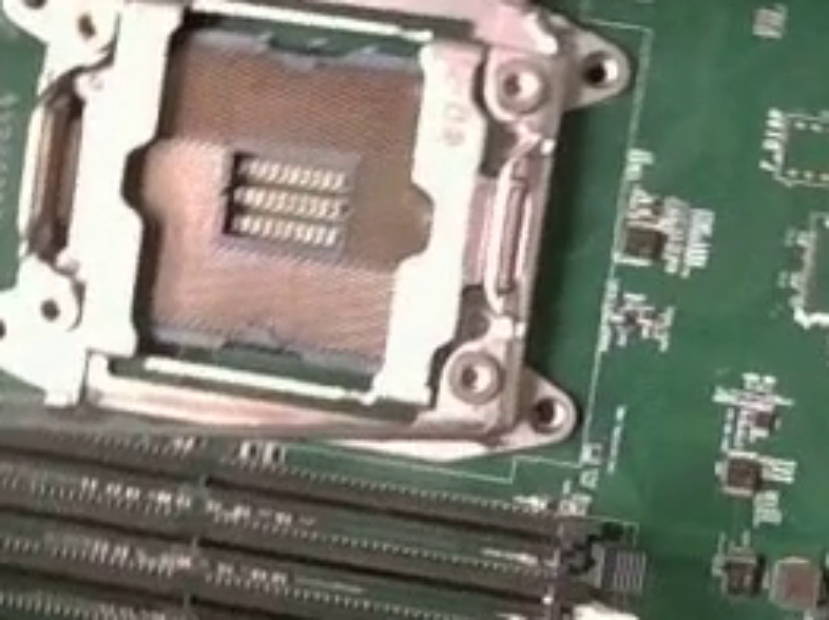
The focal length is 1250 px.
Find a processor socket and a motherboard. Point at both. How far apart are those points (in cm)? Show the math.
Processor socket: pixel (286, 166), depth: about 20.5 cm
Motherboard: pixel (181, 245), depth: about 20.6 cm
Offset in the image plane: about 2.2 cm
Depth offset = 20.6 - 20.5 = 0.1 cm
Distance = sqrt(offset in the image plane^2 + depth offset^2) = sqrt(2.2^2 + 0.1^2) = 2.2 cm
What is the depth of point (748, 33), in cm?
20.0
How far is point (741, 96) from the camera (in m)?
0.20
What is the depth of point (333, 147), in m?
0.20
